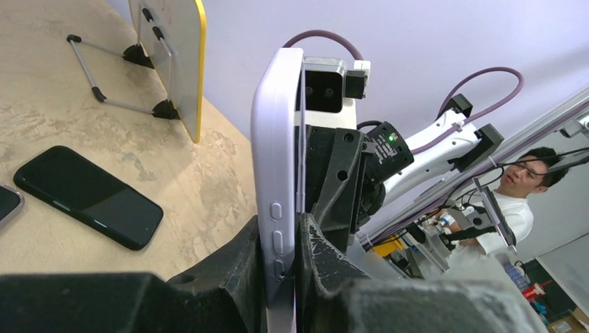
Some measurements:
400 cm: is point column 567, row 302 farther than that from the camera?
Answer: no
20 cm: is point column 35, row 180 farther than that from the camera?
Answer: yes
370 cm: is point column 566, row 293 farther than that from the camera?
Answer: no
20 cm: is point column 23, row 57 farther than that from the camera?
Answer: yes
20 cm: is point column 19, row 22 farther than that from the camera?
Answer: yes
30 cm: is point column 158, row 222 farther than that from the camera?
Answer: yes
